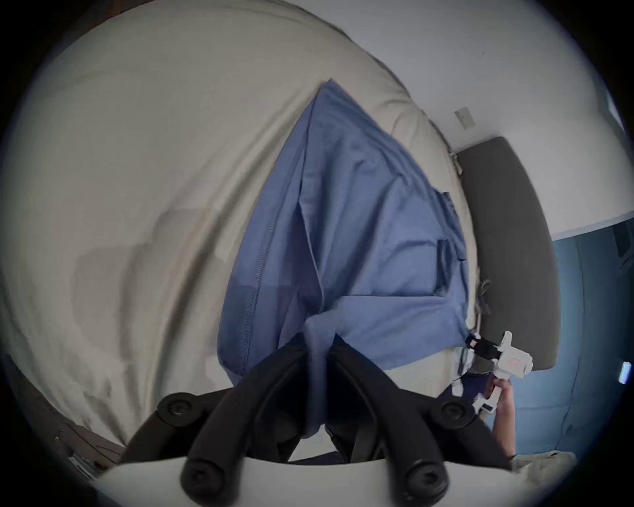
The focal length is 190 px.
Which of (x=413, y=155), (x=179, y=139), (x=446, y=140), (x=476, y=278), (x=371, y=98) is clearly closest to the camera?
(x=179, y=139)

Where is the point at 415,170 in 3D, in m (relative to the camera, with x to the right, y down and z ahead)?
(0.226, -0.192, 0.366)

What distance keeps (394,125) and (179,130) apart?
48.3 cm

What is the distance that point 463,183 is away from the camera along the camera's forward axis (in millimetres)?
1000

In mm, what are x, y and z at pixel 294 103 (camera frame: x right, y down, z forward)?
(-31, -205, 201)

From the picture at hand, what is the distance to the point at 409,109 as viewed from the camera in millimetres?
613

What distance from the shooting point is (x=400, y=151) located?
347 millimetres

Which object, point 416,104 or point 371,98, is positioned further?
point 416,104

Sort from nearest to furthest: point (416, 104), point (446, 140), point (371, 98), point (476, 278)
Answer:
point (371, 98)
point (476, 278)
point (416, 104)
point (446, 140)

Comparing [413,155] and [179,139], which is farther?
[413,155]

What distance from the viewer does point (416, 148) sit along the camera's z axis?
459 mm

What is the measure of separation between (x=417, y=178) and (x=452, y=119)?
118.3cm

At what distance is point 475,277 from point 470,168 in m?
0.87

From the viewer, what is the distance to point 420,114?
30.97 inches

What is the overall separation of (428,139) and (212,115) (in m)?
0.86

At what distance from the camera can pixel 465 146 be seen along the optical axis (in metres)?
1.01

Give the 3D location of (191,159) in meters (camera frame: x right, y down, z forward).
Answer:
(-0.107, -0.081, 0.123)

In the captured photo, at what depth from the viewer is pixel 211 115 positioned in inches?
5.26

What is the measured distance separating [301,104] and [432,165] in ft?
1.78

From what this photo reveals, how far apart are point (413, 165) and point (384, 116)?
0.15 metres

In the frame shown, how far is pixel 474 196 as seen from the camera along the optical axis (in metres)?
0.91

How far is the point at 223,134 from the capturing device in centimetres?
14.3

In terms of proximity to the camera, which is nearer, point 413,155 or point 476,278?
point 413,155
